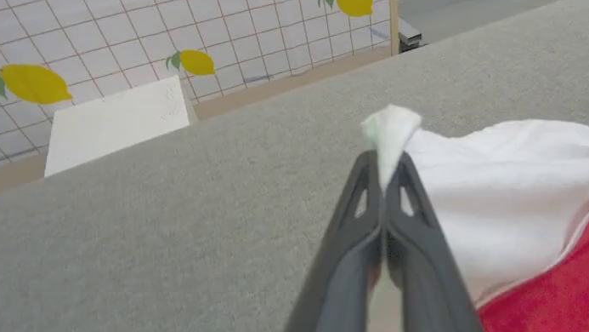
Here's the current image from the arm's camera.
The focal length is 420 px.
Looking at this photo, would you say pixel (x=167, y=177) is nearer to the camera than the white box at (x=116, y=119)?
yes
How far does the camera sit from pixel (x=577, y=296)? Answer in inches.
approximately 7.5 in
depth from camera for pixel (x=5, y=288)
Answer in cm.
approximately 27.2 cm
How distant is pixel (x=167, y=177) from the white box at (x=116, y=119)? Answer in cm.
approximately 51.4 cm
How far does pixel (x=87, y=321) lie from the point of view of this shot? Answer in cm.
approximately 24.3 cm
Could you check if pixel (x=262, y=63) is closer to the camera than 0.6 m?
no
